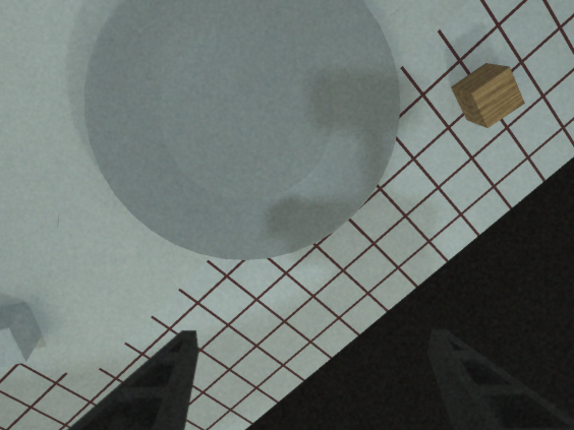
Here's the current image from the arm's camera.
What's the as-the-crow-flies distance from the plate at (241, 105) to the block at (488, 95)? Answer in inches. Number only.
7.7
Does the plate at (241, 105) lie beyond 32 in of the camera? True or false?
false
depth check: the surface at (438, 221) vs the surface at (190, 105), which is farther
surface at (438, 221)
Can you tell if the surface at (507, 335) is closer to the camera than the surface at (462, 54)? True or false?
false
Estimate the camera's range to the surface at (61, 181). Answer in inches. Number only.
14.1
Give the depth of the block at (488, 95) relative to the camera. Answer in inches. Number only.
13.5
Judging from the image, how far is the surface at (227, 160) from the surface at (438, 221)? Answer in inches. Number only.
8.4
